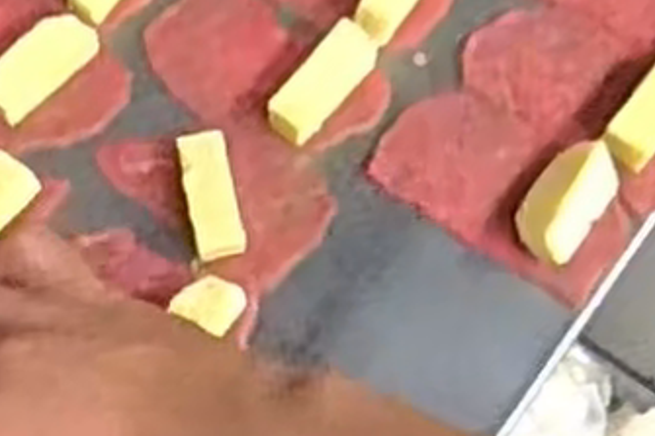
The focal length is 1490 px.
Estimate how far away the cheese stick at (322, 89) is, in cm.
57.1
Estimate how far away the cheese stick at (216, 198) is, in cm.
55.0
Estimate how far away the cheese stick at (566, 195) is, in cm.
55.2
